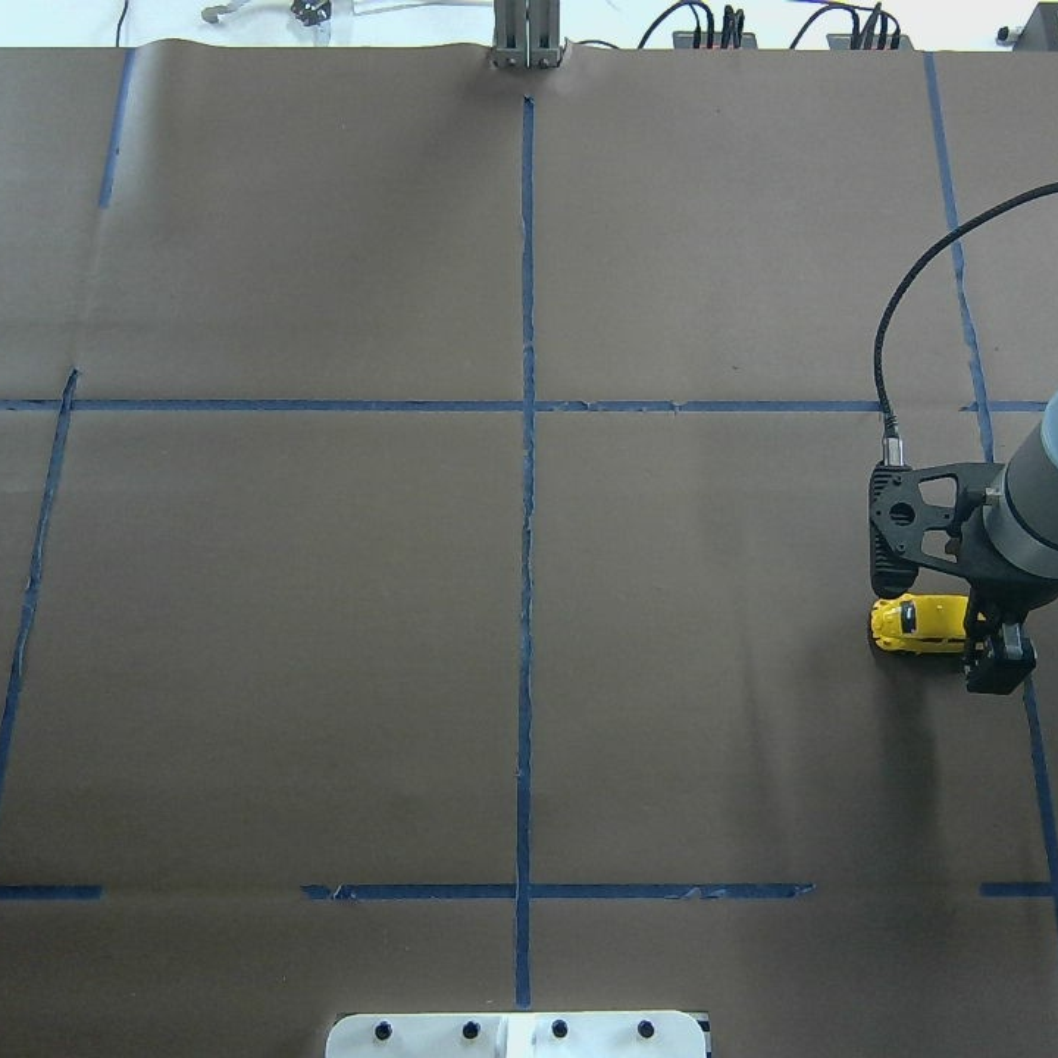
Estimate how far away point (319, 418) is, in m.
0.89
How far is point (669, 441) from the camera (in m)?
0.89
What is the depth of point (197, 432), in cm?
88.9
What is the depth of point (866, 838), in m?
0.77
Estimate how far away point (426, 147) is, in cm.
99.2
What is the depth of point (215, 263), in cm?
94.3
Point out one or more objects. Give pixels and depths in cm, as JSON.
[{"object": "grey aluminium frame post", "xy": [526, 34], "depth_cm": 99.1}]
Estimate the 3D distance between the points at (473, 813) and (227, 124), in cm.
69.9
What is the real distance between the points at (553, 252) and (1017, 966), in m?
0.70
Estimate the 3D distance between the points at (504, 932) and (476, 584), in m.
0.27
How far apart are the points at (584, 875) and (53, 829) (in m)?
0.40
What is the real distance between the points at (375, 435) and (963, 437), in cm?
51.0
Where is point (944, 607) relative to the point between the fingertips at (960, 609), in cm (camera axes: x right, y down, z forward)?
-0.8, 0.0, 1.1
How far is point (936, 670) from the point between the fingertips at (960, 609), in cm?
7.4
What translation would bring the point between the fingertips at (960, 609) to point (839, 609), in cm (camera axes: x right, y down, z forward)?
-7.2, 0.5, 6.6
